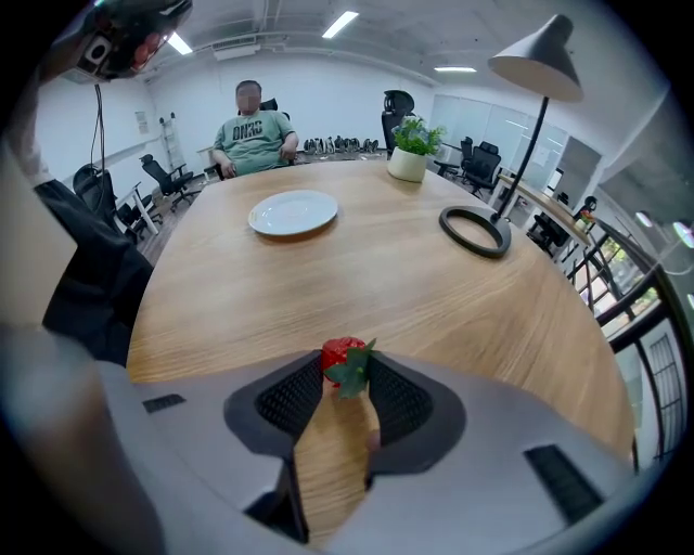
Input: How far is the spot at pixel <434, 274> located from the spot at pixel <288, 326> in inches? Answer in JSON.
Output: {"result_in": 7}
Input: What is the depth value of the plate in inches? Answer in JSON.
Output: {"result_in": 10}
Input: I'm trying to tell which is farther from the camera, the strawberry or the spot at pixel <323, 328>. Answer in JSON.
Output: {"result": "spot at pixel <323, 328>"}
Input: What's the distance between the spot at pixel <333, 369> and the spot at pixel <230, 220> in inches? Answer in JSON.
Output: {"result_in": 12}
